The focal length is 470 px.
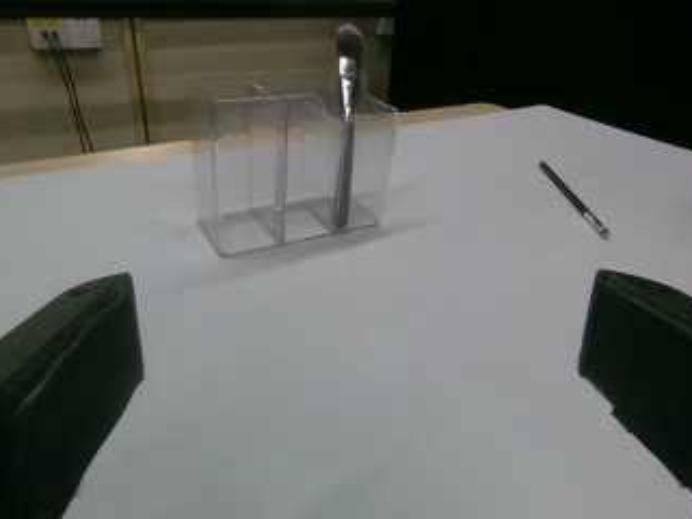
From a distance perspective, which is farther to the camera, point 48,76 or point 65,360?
point 48,76

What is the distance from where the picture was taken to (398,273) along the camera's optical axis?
30.5 cm

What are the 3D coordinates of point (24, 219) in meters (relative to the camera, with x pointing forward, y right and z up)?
(0.313, -0.225, 0.028)

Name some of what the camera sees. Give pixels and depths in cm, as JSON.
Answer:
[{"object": "organizer", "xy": [288, 163], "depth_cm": 28.5}, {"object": "thin brush", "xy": [576, 200], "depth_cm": 42.1}, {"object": "bigger brush", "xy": [347, 130], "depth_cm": 29.4}]

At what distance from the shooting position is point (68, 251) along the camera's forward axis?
286mm

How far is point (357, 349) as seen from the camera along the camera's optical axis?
0.24 metres

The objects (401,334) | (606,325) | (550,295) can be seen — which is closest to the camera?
(606,325)

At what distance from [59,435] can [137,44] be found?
1513mm

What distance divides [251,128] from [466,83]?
1443mm

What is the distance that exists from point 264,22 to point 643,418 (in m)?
1.68

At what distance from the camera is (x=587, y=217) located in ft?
1.31

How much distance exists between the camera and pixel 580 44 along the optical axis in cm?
120.0

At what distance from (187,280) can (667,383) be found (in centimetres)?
24.7

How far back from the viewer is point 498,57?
1.41 m

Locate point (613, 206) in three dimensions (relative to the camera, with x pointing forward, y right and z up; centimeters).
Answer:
(42.7, 23.4, 4.7)

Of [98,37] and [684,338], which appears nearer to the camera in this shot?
[684,338]

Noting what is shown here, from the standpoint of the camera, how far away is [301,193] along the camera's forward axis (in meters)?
0.30

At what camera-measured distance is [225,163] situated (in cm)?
26.5
